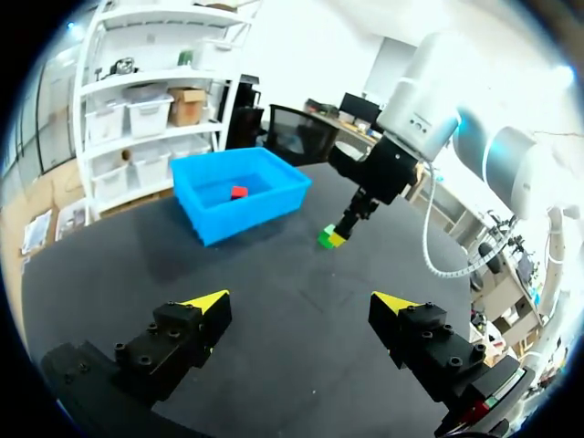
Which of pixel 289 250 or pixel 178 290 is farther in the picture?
pixel 289 250

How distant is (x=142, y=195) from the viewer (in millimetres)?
1049

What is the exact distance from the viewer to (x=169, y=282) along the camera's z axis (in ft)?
0.649

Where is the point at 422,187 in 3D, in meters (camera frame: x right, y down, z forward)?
(1.655, -0.487, 2.211)

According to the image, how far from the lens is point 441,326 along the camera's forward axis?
59 millimetres

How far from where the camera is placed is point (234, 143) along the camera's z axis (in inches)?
61.20

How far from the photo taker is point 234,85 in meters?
1.066

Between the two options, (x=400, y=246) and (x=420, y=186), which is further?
(x=420, y=186)

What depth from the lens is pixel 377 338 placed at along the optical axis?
233 millimetres

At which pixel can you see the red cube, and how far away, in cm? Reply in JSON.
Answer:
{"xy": [238, 192], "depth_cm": 33.5}

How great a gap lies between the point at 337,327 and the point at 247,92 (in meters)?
1.866

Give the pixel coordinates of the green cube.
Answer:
(326, 238)

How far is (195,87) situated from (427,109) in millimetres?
1815

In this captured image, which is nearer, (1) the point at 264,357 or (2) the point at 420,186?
(1) the point at 264,357

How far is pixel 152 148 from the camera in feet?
3.420

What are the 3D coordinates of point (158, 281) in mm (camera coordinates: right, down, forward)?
(-184, 75, 191)

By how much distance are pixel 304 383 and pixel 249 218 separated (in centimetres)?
25.3

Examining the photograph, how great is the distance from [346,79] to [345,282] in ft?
10.149

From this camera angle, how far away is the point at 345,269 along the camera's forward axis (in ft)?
1.064

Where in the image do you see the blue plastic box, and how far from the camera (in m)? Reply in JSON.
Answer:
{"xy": [214, 233], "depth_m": 0.263}
